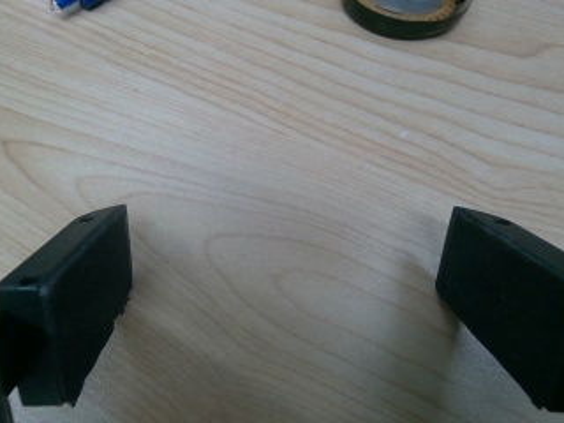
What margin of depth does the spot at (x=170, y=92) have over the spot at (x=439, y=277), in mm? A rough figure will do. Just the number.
23
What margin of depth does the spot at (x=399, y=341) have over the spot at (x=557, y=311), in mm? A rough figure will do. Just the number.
36
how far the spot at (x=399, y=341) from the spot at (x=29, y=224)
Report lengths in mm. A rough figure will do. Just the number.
107
